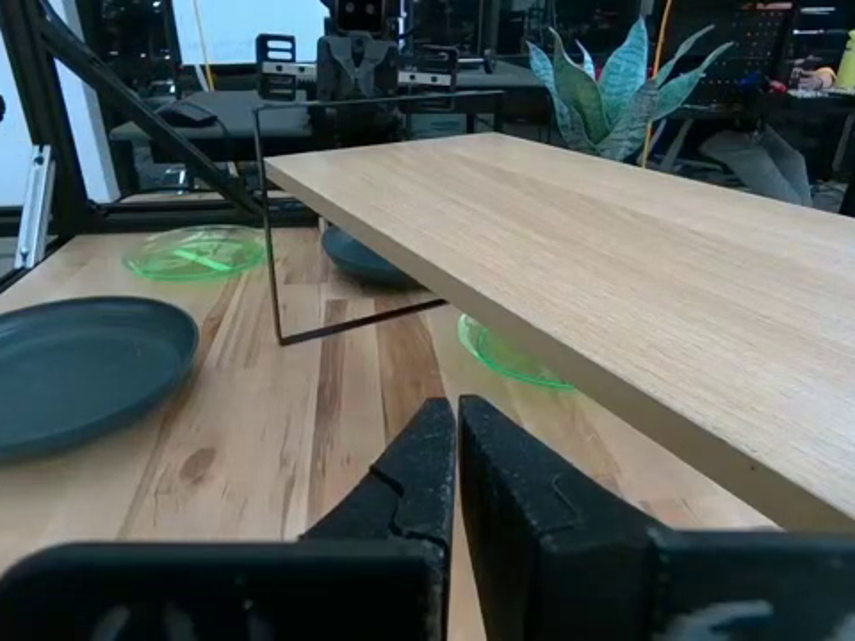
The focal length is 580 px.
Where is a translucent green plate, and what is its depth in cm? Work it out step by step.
Location: (196, 251)
Edges: (123, 261), (261, 247)
Size in the image = √((261 − 123)² + (261 − 247)²) = 139 px
Physical size ≈ 14.9 cm
Distance from the camera = focal length × physical size ÷ size in the image = 580 × 14.9 ÷ 139 = 62.2 cm
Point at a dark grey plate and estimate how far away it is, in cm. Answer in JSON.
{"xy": [38, 380], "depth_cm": 40.7}
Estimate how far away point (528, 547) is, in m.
0.06
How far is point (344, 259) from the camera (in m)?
0.58
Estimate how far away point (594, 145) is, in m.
0.60
